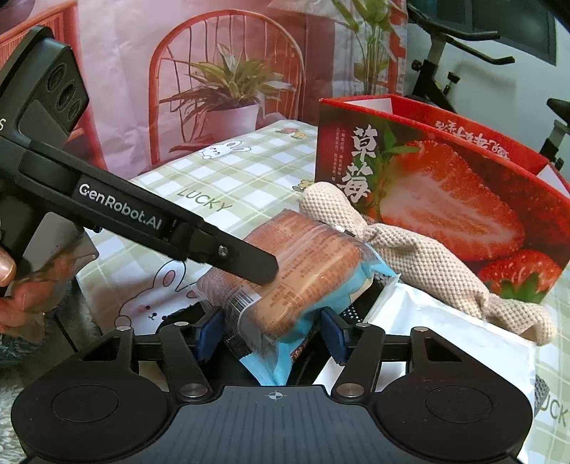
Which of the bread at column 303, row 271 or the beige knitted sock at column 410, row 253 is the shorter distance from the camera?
The bread is nearer.
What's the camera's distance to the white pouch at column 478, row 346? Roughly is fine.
13 centimeters, roughly.
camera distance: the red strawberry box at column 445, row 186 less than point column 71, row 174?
no
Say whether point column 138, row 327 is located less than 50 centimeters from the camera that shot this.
yes
